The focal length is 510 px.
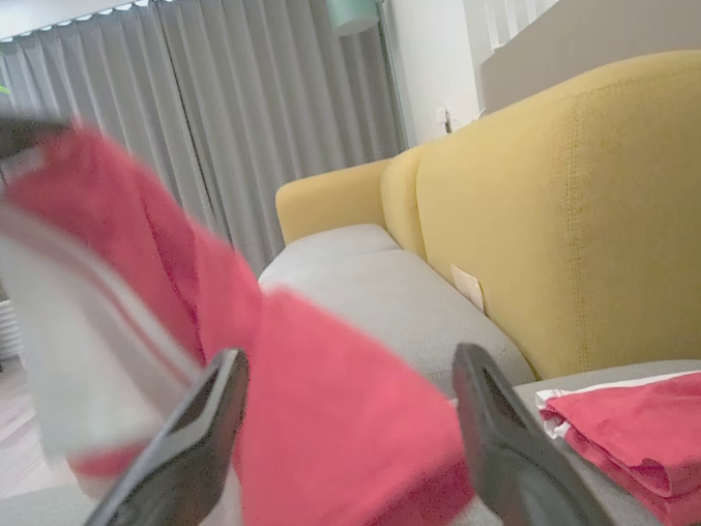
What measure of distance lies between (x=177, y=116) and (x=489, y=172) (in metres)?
3.44

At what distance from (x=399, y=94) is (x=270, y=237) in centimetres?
138.9

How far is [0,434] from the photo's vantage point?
71.24 inches

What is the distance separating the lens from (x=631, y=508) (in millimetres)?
294

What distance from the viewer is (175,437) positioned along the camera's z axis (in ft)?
0.27

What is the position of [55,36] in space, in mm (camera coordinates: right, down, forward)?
(-2080, -1590, 3702)

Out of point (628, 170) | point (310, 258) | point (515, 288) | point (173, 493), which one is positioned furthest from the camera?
point (310, 258)

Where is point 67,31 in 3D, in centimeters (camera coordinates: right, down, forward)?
(-198.7, -162.2, 370.0)

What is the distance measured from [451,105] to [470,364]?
7.606 feet

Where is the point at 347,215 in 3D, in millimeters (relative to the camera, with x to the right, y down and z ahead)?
(-20, -269, 3010)

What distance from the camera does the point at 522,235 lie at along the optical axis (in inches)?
28.54

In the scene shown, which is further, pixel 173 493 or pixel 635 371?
pixel 635 371

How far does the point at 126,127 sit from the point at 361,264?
2983 mm

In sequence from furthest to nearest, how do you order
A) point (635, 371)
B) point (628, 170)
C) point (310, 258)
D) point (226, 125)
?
point (226, 125) > point (310, 258) > point (628, 170) > point (635, 371)

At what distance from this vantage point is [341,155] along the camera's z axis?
3.91 metres

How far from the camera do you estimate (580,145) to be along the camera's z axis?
0.60 metres

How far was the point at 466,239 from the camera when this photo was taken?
107.3cm

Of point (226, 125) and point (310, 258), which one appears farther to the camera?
point (226, 125)

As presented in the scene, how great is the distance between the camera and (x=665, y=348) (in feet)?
2.00

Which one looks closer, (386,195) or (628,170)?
(628,170)

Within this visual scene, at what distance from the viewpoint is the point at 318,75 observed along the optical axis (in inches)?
150.76

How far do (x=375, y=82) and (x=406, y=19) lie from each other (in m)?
0.97

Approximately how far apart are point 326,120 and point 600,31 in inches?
117.02
